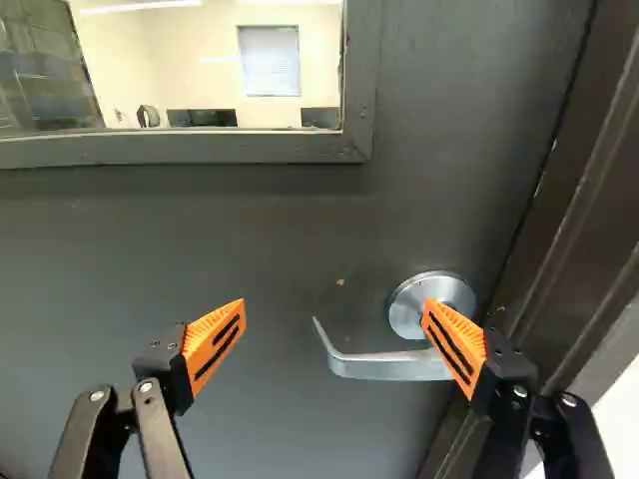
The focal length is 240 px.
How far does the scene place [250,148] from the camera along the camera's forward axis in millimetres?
167

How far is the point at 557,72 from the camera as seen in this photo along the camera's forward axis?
153 mm

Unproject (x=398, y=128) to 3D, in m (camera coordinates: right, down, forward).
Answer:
(0.051, -0.088, 0.170)

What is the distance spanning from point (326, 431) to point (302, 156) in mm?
383

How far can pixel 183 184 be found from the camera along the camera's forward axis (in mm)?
187

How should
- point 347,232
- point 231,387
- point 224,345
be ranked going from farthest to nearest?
point 231,387 > point 347,232 > point 224,345

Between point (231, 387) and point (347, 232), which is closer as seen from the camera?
point (347, 232)

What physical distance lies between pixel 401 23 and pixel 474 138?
9.0cm

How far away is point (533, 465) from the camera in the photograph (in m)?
0.234

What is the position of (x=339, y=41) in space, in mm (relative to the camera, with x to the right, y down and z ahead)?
(8, -135, 152)

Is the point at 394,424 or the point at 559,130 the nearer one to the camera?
the point at 559,130

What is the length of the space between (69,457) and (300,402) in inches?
11.07

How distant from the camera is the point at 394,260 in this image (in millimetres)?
220

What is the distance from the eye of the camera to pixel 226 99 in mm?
167

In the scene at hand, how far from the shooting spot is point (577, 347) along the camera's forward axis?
16.7 cm

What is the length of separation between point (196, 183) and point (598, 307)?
300mm

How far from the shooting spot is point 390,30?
0.476 ft

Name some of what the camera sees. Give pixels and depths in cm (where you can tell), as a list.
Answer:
- dark door (269,230): 20.6 cm
- silver lever handle (383,367): 18.8 cm
- window (200,59)
